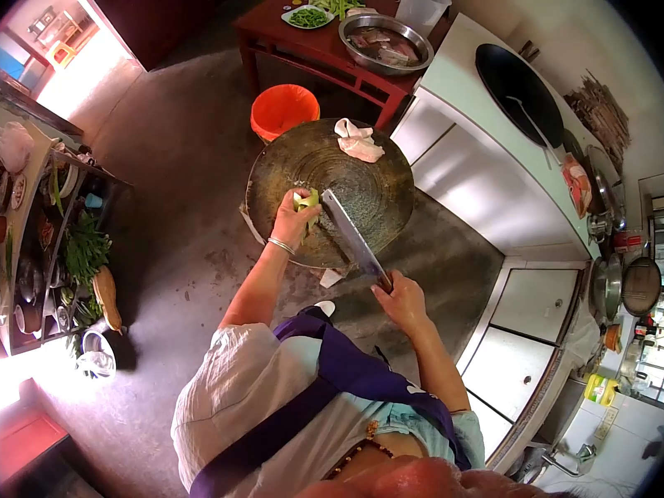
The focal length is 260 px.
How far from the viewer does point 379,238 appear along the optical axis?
597mm

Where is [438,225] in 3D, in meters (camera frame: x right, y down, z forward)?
(0.669, -0.156, 1.513)

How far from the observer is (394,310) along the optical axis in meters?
0.434

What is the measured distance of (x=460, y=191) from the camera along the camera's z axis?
1.196m

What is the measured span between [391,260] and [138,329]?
5.347 ft

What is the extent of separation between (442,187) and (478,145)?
1.558 feet

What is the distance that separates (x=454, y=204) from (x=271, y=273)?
1.258 meters

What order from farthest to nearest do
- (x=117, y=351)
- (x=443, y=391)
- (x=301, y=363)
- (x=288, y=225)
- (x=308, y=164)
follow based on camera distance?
(x=117, y=351) > (x=308, y=164) > (x=288, y=225) > (x=443, y=391) > (x=301, y=363)

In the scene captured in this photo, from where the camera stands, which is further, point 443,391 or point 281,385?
point 443,391

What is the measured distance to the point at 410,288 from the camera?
0.441 meters

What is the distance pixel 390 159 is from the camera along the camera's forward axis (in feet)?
2.036

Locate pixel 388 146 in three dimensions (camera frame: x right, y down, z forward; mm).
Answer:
(152, -272, 627)

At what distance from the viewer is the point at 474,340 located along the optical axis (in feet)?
4.514

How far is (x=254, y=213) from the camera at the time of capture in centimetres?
56.6

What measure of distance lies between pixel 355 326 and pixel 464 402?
107.8cm

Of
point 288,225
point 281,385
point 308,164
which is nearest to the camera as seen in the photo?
point 281,385

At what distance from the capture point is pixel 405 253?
1.497 m

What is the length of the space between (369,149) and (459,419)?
22.65 inches

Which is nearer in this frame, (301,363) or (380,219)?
(301,363)

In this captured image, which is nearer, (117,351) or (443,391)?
(443,391)

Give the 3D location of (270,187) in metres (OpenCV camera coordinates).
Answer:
(-0.141, -0.142, 0.569)

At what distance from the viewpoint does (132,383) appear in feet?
3.816

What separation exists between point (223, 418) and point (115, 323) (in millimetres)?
1624
